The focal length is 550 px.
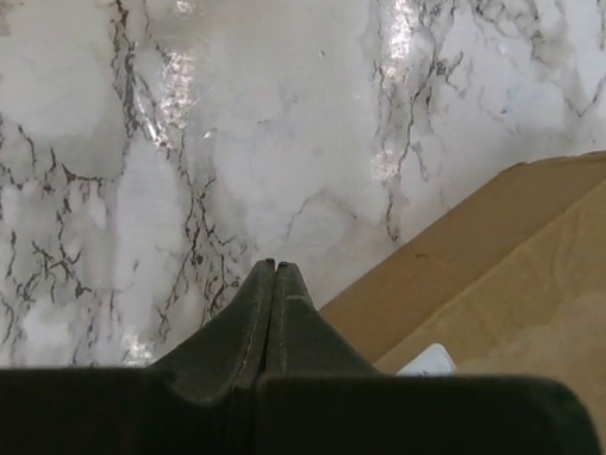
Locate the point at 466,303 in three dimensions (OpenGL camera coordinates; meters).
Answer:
(0.045, -0.021, -0.152)

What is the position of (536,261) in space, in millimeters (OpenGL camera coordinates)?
(66, -9, -155)

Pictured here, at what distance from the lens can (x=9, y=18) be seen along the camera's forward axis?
191 mm

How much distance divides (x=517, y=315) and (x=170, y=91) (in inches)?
5.58

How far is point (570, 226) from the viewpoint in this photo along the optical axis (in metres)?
0.155

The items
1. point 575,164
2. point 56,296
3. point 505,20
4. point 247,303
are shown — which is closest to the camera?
point 247,303

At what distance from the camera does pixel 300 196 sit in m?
0.214

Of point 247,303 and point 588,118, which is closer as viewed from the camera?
point 247,303

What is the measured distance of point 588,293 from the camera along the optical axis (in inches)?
6.21

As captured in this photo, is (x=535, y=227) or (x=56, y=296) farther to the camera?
(x=56, y=296)

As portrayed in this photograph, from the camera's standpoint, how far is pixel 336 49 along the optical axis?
0.700 feet

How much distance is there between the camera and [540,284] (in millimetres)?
155

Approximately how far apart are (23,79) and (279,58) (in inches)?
3.69

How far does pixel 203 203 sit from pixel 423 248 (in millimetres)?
84

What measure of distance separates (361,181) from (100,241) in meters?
0.102

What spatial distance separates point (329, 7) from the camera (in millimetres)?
212

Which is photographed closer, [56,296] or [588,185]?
[588,185]

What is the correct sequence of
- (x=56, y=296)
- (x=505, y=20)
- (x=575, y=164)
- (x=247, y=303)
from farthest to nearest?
(x=505, y=20), (x=56, y=296), (x=575, y=164), (x=247, y=303)

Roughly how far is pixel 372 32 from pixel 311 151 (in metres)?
0.054

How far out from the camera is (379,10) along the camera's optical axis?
21.5 cm

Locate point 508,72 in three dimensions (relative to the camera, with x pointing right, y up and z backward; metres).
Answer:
(0.086, 0.065, -0.227)

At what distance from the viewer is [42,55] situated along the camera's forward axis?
194 millimetres

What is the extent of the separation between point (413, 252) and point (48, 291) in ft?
0.445
